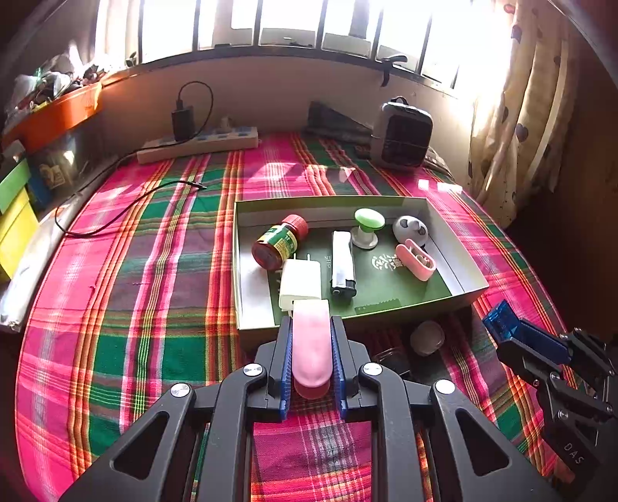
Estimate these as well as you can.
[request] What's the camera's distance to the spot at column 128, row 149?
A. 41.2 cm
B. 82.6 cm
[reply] A. 41.2 cm
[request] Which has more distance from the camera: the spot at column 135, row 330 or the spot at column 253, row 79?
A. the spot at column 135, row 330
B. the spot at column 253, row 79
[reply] B. the spot at column 253, row 79
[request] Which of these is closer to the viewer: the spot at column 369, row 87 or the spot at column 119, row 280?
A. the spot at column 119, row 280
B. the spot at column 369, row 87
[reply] A. the spot at column 119, row 280
